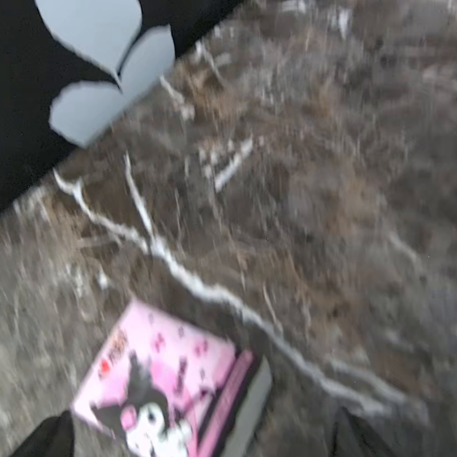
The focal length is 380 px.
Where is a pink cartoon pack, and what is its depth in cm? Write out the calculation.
Location: (174, 393)
Opposite edges: (93, 363), (250, 439)
Apparent size = √((250 − 93)² + (439 − 363)²) = 174 px
True size ≈ 7.4 cm
Distance from the camera = focal length × true size ÷ apparent size = 380 × 7.4 ÷ 174 = 16.2 cm
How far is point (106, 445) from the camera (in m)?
0.184
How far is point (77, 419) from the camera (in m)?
0.197
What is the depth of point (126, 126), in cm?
31.5
